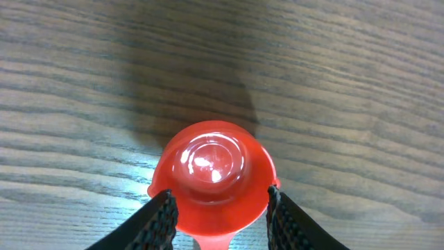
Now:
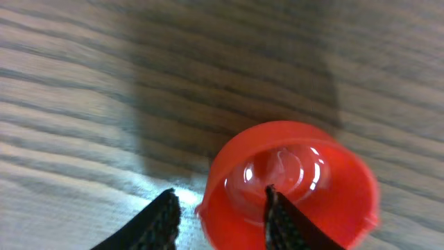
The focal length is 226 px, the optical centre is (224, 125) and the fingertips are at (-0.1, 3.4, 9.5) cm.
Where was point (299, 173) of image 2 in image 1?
[229, 160]
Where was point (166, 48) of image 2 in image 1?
[119, 77]
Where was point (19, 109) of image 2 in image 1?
[1, 133]
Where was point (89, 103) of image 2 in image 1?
[61, 123]
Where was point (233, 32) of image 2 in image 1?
[168, 62]
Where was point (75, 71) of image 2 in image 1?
[48, 99]
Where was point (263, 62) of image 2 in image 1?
[193, 81]
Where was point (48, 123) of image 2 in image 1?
[27, 143]
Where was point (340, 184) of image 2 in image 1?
[256, 166]
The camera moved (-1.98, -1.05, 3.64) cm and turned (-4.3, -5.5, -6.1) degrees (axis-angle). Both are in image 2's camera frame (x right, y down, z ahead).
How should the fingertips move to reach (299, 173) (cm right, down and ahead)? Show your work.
Same point in image 1: (229, 160)
Lens distortion: small
With the camera's turn undone = (229, 160) rotated by (4.3, 5.5, 6.1) degrees = (248, 144)
Parallax in x = 248 - 299 = -51 px
Pixels from centre = 248 - 224 = 24 px
Depth = (focal length * move right - pixels from centre * move ahead) / parallax = (226 * (-1.98) - 24 * 3.64) / (-51) = (-447.48 - 87.36) / (-51) = -534.84 / (-51) = 10.5 cm
Right of the camera = (x - centre x) * depth / focal length = (299 - 224) * 10.5 / 226 = 3.5 cm
Down from the camera = (y - centre y) * depth / focal length = (173 - 125) * 10.5 / 226 = 2.2 cm
Offset = (right, down, depth) - fingertips = (3.5, 2.2, 10.5) - (-0.1, 3.4, 9.5) = (3.6, -1.2, 1.0) cm
Between the fingers? maybe
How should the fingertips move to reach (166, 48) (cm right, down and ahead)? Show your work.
Same point in image 1: (119, 77)
Lens distortion: small
With the camera's turn undone = (119, 77) rotated by (4.3, 5.5, 6.1) degrees = (149, 52)
Parallax in x = 149 - 166 = -17 px
Pixels from centre = 149 - 224 = -75 px
Depth = (focal length * move right - pixels from centre * move ahead) / parallax = (226 * (-1.98) - (-75) * 3.64) / (-17) = (-447.48 - (-273)) / (-17) = -174.48 / (-17) = 10.3 cm
Right of the camera = (x - centre x) * depth / focal length = (166 - 224) * 10.3 / 226 = -2.6 cm
Down from the camera = (y - centre y) * depth / focal length = (48 - 125) * 10.3 / 226 = -3.5 cm
Offset = (right, down, depth) - fingertips = (-2.6, -3.5, 10.3) - (-0.1, 3.4, 9.5) = (-2.5, -6.9, 0.8) cm
Between the fingers? no
